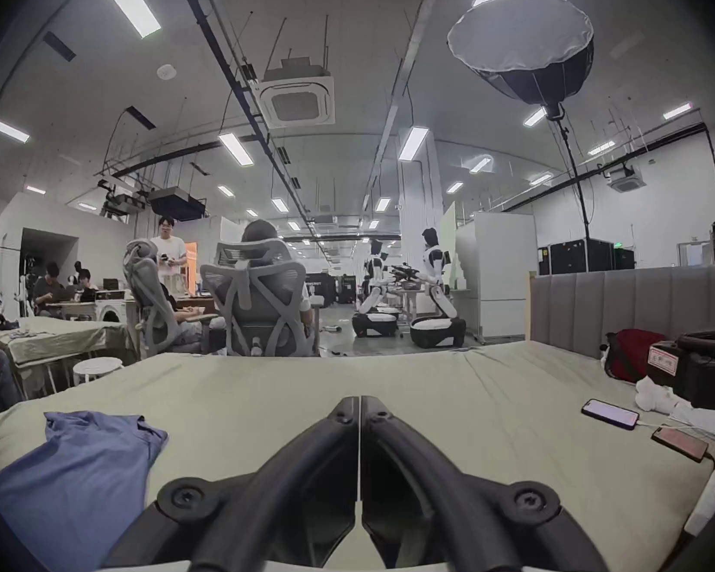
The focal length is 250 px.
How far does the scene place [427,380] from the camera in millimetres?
735

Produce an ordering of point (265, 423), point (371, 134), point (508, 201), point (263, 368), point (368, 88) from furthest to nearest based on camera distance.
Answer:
point (508, 201) > point (371, 134) > point (368, 88) > point (263, 368) > point (265, 423)

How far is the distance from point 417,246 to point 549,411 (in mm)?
5683

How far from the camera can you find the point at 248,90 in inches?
94.37

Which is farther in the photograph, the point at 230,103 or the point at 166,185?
the point at 166,185

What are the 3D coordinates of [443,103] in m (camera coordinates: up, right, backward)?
(4.210, 1.962, -4.414)

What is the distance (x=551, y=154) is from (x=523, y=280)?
6177mm

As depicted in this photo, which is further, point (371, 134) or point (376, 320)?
point (371, 134)

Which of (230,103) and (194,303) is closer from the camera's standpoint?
(194,303)

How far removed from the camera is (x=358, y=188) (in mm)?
7684

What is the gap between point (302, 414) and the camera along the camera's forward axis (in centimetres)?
53.7

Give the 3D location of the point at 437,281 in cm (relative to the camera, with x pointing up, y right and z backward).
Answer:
(5.4, 97.7, -289.2)

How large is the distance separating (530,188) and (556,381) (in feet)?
27.091

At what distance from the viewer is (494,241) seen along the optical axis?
9.490 ft

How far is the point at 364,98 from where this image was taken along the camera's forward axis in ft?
14.293

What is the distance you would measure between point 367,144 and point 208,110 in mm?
4149

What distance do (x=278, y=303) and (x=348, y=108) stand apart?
5.514 m

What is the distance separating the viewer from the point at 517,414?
0.449 m

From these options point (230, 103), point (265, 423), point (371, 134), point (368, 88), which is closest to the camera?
point (265, 423)

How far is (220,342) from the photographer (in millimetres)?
1497

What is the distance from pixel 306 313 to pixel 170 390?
77.3cm

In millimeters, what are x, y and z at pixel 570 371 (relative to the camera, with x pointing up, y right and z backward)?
(-288, 739, -609)

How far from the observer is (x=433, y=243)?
3.070 meters
